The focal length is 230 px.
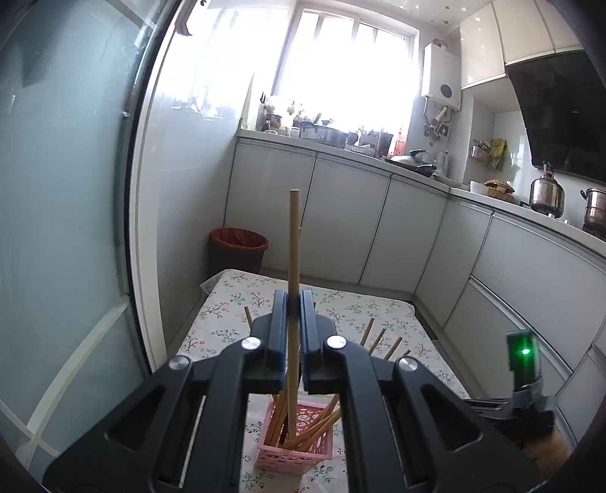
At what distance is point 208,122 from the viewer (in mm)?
665

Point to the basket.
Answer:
(295, 443)

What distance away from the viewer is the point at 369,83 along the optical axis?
4.836 ft

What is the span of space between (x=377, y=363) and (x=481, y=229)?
113.1cm

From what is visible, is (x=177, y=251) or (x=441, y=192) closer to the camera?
(x=177, y=251)

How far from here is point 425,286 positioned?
47.44 inches

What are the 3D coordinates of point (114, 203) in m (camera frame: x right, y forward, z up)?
(-0.219, 0.222, 0.044)

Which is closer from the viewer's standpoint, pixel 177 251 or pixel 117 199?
pixel 117 199

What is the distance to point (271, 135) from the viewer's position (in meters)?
1.028

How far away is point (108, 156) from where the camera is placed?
0.613ft

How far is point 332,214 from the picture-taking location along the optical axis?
3.788 ft

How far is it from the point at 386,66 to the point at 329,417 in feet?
7.005

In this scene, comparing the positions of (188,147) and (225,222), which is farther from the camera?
(225,222)

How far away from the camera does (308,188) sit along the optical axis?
3.666 ft

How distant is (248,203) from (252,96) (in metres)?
0.561

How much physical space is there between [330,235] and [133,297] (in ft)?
3.339

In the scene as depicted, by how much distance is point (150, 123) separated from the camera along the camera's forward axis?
0.225 m

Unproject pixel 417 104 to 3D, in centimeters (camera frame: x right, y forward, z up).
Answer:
(97.1, 141.1, 104.6)
